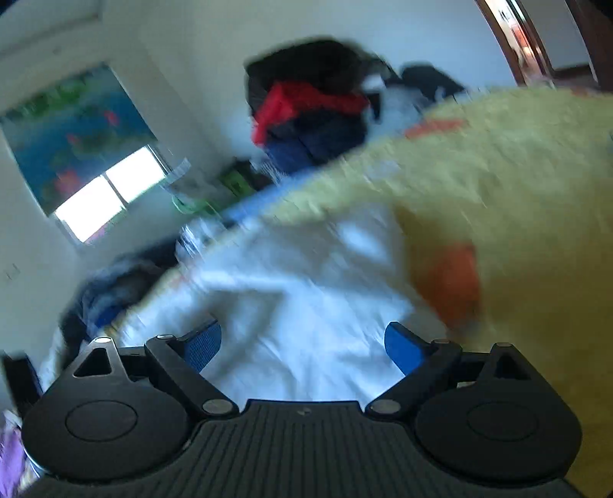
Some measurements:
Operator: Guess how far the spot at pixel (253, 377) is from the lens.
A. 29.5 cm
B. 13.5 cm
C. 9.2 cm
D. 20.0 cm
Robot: D.
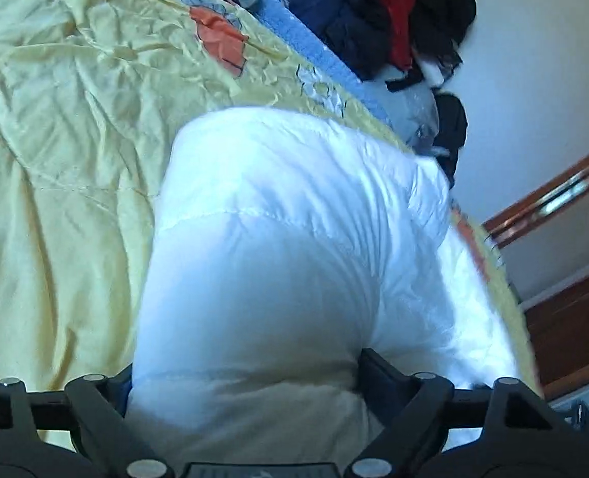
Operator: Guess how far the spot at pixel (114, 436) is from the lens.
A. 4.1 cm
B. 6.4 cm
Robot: B.
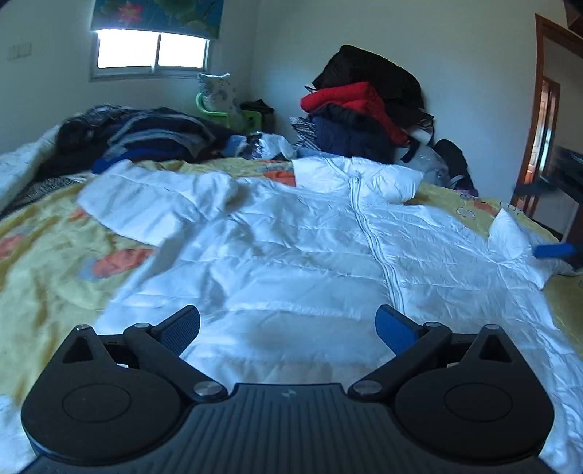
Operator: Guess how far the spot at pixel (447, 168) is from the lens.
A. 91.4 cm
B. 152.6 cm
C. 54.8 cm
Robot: B.
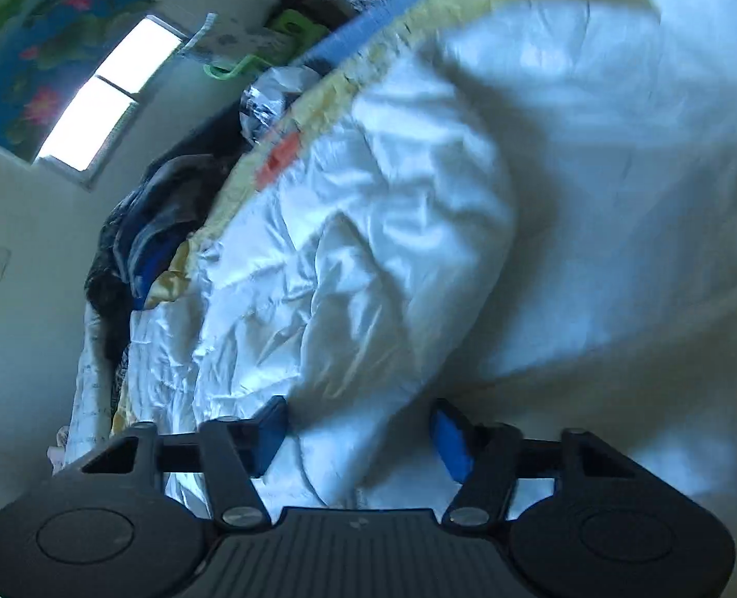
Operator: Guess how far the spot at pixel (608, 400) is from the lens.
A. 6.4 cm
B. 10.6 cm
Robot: B.
